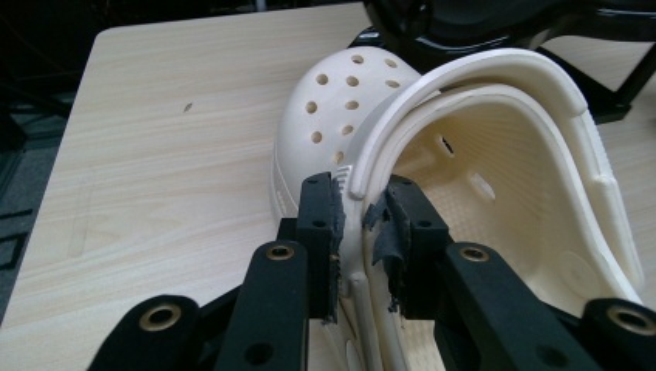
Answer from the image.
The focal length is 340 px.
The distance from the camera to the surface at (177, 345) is 5.3 centimetres.
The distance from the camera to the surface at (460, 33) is 20.9 centimetres.
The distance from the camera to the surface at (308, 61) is 40.6 centimetres.
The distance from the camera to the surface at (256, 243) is 23.5 centimetres.
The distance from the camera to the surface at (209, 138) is 30.7 centimetres.
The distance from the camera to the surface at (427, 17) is 20.6 centimetres.
